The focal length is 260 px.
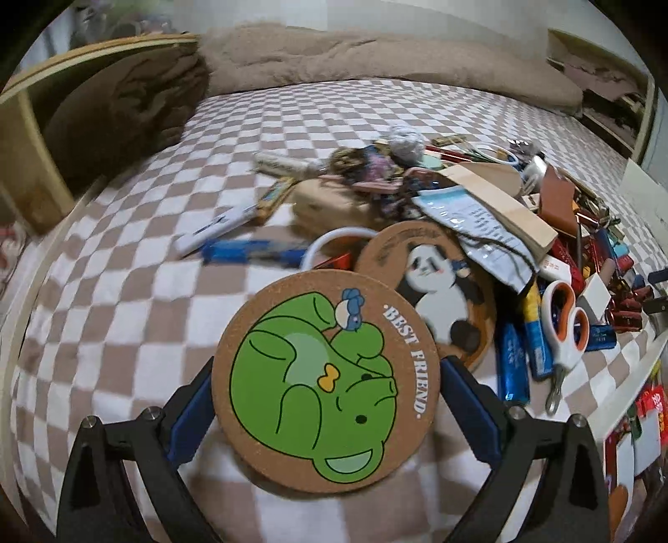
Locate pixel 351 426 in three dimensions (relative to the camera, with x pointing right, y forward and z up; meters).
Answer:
(0.007, 0.085, -0.052)

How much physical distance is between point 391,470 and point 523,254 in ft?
0.486

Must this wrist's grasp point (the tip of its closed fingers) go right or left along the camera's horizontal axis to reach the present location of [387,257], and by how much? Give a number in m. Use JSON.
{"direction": "right", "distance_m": 0.030}

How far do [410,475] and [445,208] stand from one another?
16.9 cm

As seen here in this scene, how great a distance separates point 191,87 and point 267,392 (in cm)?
75.2

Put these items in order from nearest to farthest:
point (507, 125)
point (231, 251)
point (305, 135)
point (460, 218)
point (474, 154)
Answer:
point (460, 218) → point (231, 251) → point (474, 154) → point (305, 135) → point (507, 125)

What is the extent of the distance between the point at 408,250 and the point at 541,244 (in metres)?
0.114

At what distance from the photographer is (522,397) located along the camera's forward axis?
0.110m

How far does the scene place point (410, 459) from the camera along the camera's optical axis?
0.098 meters

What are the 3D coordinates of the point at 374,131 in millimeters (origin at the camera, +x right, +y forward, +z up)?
(75, 384, 269)

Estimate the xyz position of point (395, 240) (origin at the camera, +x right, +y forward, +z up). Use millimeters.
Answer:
(36, 139, 26)

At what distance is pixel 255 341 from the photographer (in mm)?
92

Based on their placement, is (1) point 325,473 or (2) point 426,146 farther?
(2) point 426,146

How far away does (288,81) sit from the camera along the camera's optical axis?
665mm

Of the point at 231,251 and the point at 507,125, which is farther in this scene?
the point at 507,125

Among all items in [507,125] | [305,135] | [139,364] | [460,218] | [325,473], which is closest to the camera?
[325,473]

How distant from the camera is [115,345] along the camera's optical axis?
5.21 inches

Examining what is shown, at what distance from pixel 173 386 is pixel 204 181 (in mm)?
249

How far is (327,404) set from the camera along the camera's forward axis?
87 mm

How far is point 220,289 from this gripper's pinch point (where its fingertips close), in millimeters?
90

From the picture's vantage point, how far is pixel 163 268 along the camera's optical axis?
17.8 cm

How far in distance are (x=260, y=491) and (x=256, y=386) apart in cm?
6.0

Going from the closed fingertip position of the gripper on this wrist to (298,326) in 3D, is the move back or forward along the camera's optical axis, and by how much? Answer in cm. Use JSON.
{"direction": "back", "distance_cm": 3.5}

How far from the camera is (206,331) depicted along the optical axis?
0.144m

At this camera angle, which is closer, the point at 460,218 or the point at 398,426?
the point at 398,426

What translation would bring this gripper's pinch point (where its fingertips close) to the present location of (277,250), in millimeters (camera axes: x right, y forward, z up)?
(-39, 50, 60)

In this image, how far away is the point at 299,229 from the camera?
0.210 m
